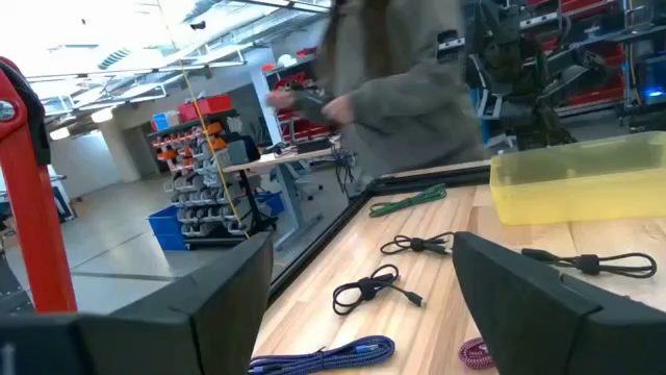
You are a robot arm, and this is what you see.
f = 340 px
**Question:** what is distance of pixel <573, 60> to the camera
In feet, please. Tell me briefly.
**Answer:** Approximately 2.8ft.

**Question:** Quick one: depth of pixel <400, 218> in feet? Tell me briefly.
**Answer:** I'd estimate 2.2ft.

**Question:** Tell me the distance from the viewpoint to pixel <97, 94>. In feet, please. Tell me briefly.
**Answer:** Around 16.1ft.

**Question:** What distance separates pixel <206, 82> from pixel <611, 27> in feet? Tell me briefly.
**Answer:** Just about 17.2ft.

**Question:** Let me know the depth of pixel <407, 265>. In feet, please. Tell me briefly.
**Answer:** The camera is 1.6ft from pixel <407, 265>.

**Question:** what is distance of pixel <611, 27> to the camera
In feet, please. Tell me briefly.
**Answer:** It's 11.1ft away.

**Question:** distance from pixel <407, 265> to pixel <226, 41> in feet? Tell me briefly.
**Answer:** I get 18.8ft.

